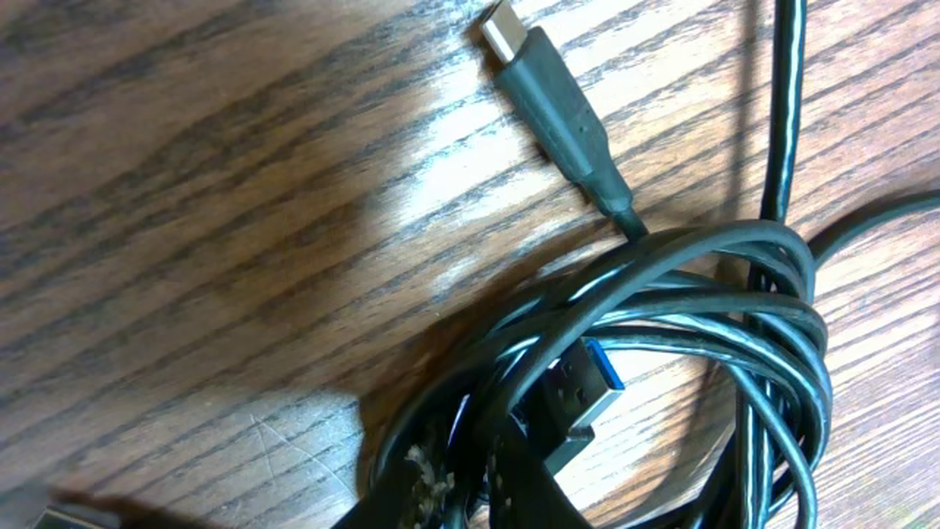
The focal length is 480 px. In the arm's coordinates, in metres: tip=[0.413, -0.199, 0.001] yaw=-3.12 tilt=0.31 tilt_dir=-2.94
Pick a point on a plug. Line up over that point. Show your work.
Plug: at (579, 387)
Spot straight below the gripper: (466, 434)
Gap right in the picture ≈ 0.020 m
Gap up in the picture ≈ 0.013 m
Picture right, in the arm's axes = (cos(yaw), sin(yaw)) = (cos(-3.12), sin(-3.12)) = (-1.000, -0.022)
Picture up, in the arm's axes = (-sin(yaw), cos(yaw)) = (0.022, -1.000)
Move = gap right · picture right + gap up · picture up = 0.020 · (-1.000, -0.022) + 0.013 · (0.022, -1.000) = (-0.020, -0.013) m
New position = tip + move = (0.413, -0.199) + (-0.020, -0.013) = (0.393, -0.212) m
Distance to move = √((-0.020)² + (-0.013)²) = 0.024 m
Lined up before moving (within 0.02 m)? 0.024 ≥ 0.02, so no
